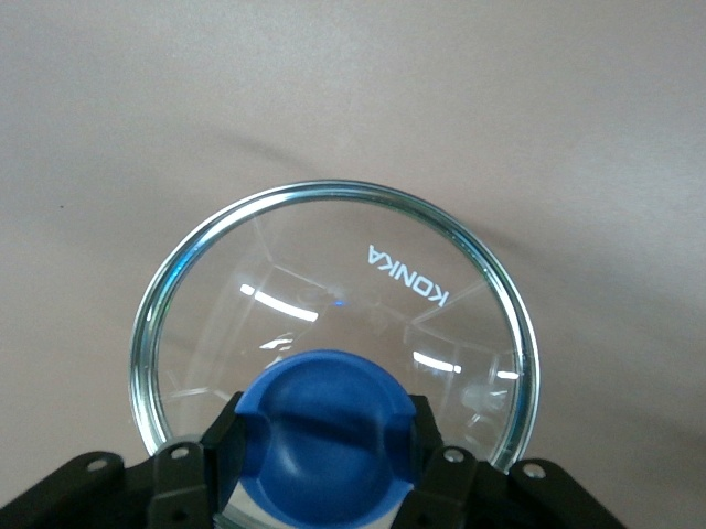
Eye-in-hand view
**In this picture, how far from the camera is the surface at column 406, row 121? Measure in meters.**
Approximately 0.288 m

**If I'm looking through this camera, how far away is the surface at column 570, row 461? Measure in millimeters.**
Approximately 346 mm

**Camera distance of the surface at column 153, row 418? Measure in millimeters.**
Approximately 191 mm

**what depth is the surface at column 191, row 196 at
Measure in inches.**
Approximately 12.5 in

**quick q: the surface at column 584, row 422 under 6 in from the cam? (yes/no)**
No

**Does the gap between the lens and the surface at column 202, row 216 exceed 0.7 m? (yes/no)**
No

